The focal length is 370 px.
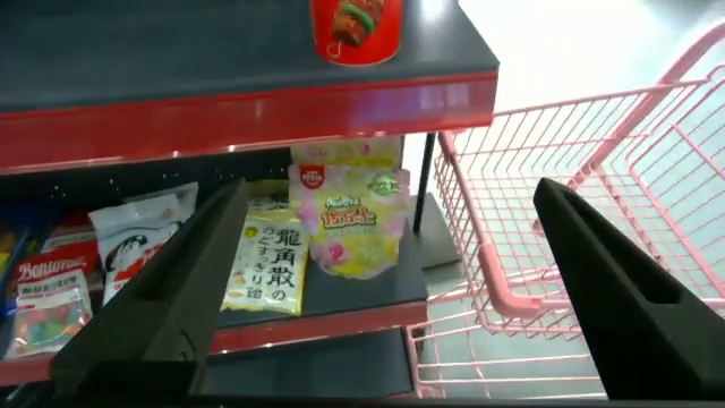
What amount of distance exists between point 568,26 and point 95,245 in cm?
252.2

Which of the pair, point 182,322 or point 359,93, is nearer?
point 182,322

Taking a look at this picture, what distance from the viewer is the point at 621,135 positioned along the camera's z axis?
65.8 centimetres

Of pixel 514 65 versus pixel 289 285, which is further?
pixel 514 65

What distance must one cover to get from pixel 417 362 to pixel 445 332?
11.1cm

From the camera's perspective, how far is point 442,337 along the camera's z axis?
3.383ft

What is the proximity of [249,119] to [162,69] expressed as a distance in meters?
0.078

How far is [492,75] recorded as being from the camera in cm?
26.9

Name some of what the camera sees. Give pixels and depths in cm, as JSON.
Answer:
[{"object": "red can", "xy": [357, 28], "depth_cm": 24.2}, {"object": "pink cart", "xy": [525, 304], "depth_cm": 37.0}]

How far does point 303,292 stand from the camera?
609 mm

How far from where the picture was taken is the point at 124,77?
26.6 centimetres

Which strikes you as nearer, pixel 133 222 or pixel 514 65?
pixel 133 222

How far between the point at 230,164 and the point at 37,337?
1.289 feet

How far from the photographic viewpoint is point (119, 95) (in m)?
0.251

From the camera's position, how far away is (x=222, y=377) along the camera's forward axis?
0.901 metres

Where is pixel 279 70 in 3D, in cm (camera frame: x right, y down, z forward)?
(-5.6, -9.3, 26.2)

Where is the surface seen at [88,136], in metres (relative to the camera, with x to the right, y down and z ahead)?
(-0.184, -0.046, 0.253)

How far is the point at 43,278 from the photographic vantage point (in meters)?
0.593
